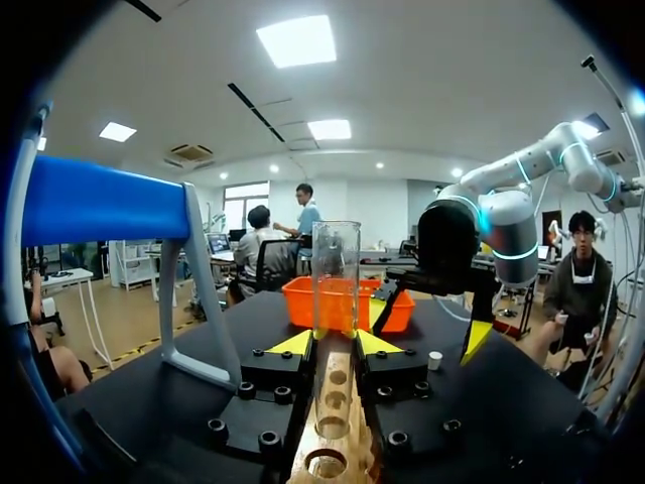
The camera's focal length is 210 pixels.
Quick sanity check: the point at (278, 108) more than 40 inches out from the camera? yes
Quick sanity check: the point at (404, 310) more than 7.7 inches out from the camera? yes
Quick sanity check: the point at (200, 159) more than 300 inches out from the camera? no
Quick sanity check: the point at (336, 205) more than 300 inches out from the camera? no
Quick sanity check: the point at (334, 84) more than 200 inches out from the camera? no
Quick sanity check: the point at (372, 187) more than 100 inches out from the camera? yes
